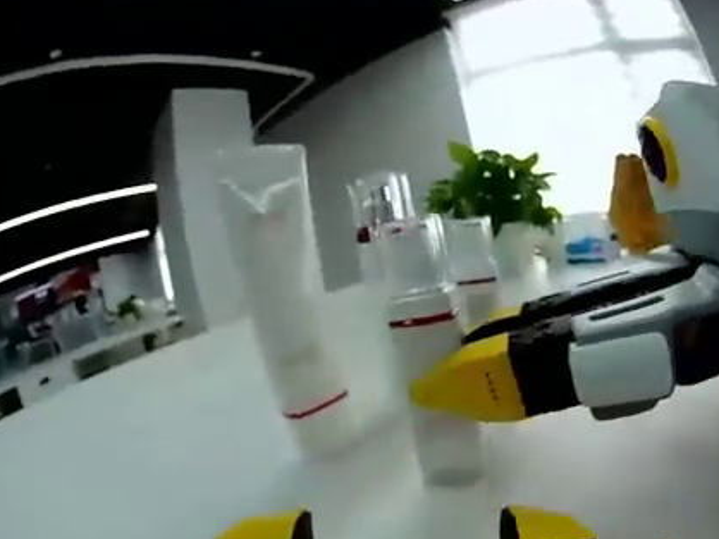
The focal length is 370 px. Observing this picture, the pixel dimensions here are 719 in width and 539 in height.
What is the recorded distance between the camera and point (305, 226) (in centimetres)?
20.9

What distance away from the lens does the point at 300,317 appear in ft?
0.651

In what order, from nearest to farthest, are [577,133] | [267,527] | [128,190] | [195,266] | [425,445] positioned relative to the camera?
1. [267,527]
2. [425,445]
3. [577,133]
4. [195,266]
5. [128,190]

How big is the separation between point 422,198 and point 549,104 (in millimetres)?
1176

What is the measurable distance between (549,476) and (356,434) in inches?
4.93

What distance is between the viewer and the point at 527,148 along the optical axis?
217.5cm

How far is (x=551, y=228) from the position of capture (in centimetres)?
88.5

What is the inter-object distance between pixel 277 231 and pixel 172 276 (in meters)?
3.020

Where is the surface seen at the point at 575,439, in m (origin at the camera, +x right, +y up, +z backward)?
(0.113, -0.085, -0.151)

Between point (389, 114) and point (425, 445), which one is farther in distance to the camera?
point (389, 114)

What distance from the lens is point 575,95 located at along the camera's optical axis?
6.171 ft

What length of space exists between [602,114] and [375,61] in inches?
72.66

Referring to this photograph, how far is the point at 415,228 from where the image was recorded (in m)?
0.154

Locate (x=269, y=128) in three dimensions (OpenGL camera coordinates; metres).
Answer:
(-1.007, 1.592, -3.772)

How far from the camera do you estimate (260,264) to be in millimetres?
192

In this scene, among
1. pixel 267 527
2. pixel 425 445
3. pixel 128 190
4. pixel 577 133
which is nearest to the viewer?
pixel 267 527

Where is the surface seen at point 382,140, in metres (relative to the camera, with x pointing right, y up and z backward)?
(0.166, 1.060, -2.853)

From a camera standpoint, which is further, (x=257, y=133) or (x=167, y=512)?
(x=257, y=133)

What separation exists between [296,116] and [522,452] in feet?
12.391

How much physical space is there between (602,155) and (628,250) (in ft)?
4.186

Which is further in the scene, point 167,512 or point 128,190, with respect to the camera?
point 128,190

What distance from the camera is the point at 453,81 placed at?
2393 millimetres

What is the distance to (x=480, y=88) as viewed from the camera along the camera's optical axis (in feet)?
7.587
